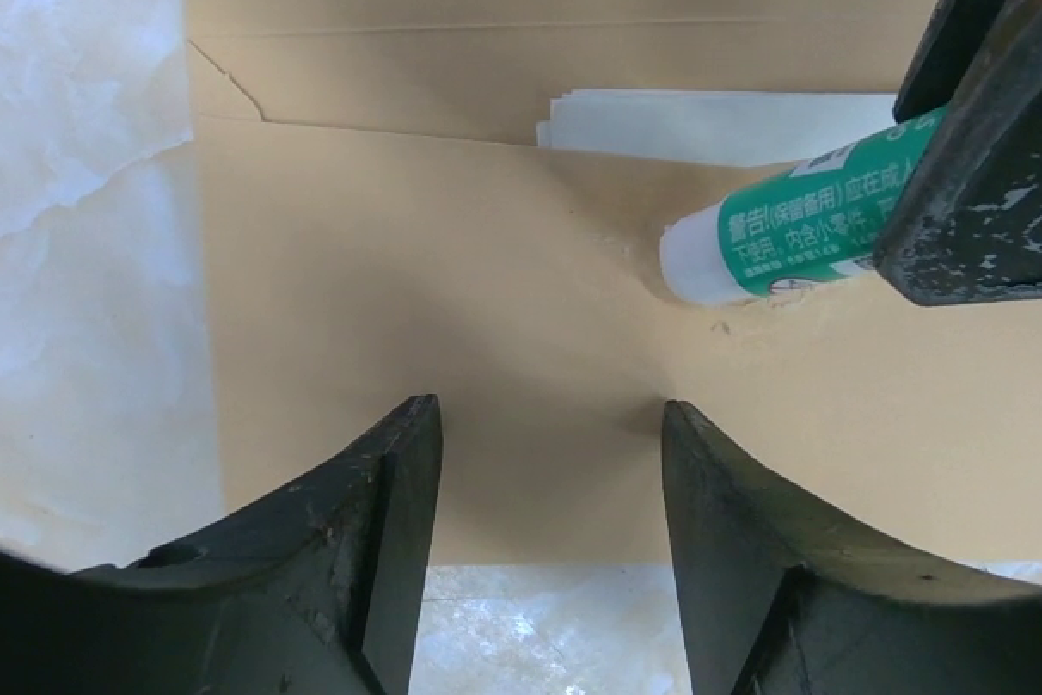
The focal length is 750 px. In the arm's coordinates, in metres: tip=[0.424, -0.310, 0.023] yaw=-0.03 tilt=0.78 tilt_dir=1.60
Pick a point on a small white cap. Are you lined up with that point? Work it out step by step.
Small white cap: pixel (702, 282)
Spot straight below the gripper: (546, 416)
Offset right in the picture ≈ 0.029 m
Offset up in the picture ≈ 0.028 m
Picture right, in the arm's axes = (cos(yaw), sin(yaw)) = (cos(-0.03), sin(-0.03)) = (1.000, -0.030)
Picture up, in the arm's axes = (-sin(yaw), cos(yaw)) = (0.030, 1.000)
Move = offset right · picture right + offset up · picture up = 0.029 · (1.000, -0.030) + 0.028 · (0.030, 1.000) = (0.030, 0.027) m
New position = tip + move = (0.424, -0.310) + (0.030, 0.027) = (0.454, -0.283) m
Length of the move = √(0.030² + 0.027²) = 0.040 m
Lined up (within 0.02 m)? 0.040 ≥ 0.02, so no
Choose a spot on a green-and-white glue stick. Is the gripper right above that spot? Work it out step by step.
Green-and-white glue stick: pixel (783, 238)
Spot straight below the gripper: (546, 416)
Offset right in the picture ≈ 0.038 m
Offset up in the picture ≈ 0.035 m
Picture right, in the arm's axes = (cos(yaw), sin(yaw)) = (cos(-0.03), sin(-0.03)) = (1.000, -0.030)
Picture up, in the arm's axes = (-sin(yaw), cos(yaw)) = (0.030, 1.000)
Move = offset right · picture right + offset up · picture up = 0.038 · (1.000, -0.030) + 0.035 · (0.030, 1.000) = (0.039, 0.034) m
New position = tip + move = (0.424, -0.310) + (0.039, 0.034) = (0.463, -0.276) m
Length of the move = √(0.039² + 0.034²) = 0.052 m
Lined up (within 0.02 m)? 0.052 ≥ 0.02, so no
